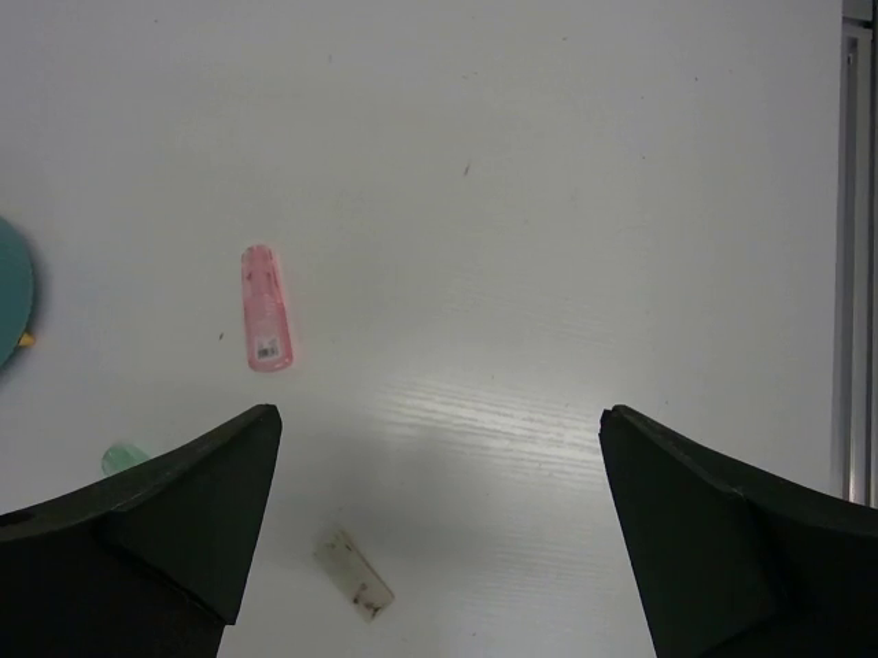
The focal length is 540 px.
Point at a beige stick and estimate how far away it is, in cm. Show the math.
Location: (354, 575)
Endpoints: (323, 535), (381, 611)
Size in pixels = √((381 − 323)² + (611 − 535)²) = 96 px
Real size ≈ 5.6 cm
Distance = focal length × real size ÷ size in pixels = 540 × 5.6 ÷ 96 = 31.5 cm
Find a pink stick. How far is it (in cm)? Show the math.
Location: (265, 309)
Endpoints: (258, 244), (272, 372)
Size in pixels = √((272 − 258)² + (372 − 244)²) = 129 px
Real size ≈ 8.7 cm
Distance = focal length × real size ÷ size in pixels = 540 × 8.7 ÷ 129 = 36.4 cm
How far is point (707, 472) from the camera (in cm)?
9.3
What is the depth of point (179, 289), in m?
0.36
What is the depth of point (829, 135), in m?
0.40
